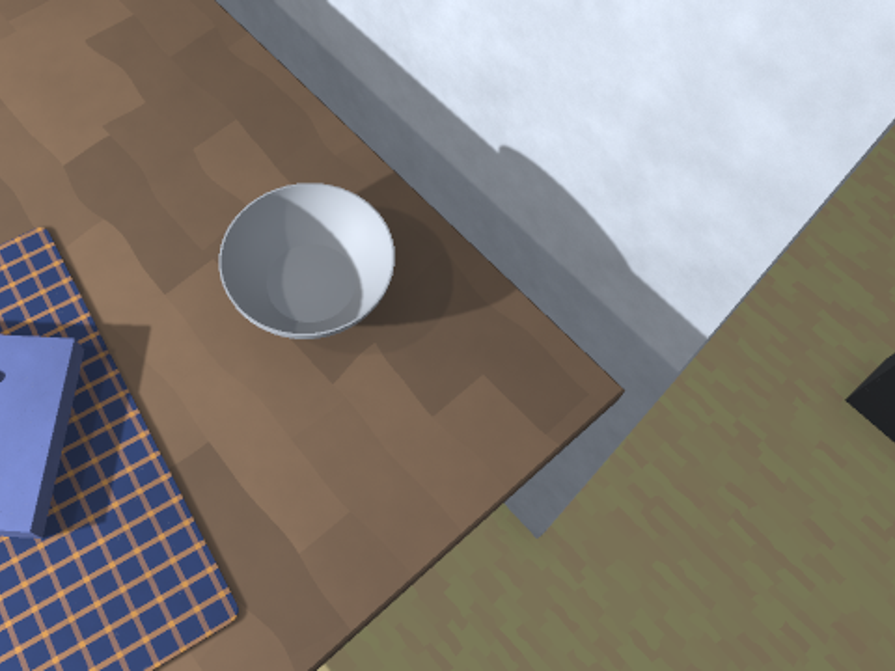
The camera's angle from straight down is 25°.
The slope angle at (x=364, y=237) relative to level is 51°.
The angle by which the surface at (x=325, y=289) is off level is 0°.
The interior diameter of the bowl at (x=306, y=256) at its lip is 5 inches.
